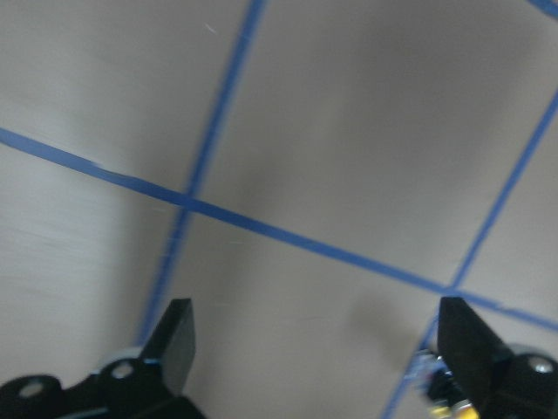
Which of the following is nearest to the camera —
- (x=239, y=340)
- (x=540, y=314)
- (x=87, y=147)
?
(x=87, y=147)

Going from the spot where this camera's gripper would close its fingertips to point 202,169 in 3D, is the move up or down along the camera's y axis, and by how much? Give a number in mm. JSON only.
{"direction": "up", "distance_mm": 66}

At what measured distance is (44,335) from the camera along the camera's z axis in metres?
0.315

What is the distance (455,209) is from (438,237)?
0.088ft

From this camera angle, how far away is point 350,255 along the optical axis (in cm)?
33.6

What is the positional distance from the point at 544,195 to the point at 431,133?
12.4 cm

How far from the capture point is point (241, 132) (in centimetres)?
29.0

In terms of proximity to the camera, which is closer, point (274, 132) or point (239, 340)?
point (274, 132)

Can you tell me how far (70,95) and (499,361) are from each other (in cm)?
27.6

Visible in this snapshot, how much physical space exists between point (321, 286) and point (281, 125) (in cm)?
13.8

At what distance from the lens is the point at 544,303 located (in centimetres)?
38.7

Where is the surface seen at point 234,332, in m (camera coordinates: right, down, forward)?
(-0.044, 0.104, 0.341)

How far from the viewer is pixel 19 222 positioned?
0.285 meters

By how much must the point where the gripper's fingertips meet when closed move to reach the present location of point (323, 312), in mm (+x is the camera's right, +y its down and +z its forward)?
(20, 50, 190)

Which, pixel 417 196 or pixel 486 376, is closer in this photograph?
pixel 486 376

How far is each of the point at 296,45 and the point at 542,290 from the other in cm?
31.8

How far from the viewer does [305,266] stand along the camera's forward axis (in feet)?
1.091

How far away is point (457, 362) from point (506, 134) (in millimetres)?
256

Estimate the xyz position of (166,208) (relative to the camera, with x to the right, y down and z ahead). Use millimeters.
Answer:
(-87, 0, 298)

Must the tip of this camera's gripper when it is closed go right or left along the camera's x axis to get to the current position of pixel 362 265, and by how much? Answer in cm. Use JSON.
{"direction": "right", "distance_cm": 5.2}

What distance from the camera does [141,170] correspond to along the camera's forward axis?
0.287 meters

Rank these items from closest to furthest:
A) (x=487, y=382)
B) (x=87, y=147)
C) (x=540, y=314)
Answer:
(x=487, y=382)
(x=87, y=147)
(x=540, y=314)

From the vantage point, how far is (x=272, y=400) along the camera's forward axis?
0.371m

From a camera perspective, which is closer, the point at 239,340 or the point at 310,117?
the point at 310,117

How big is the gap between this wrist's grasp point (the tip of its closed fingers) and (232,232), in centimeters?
16.4

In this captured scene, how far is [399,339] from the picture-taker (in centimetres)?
37.2

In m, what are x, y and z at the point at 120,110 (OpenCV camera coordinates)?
(-0.110, -0.065, 0.272)
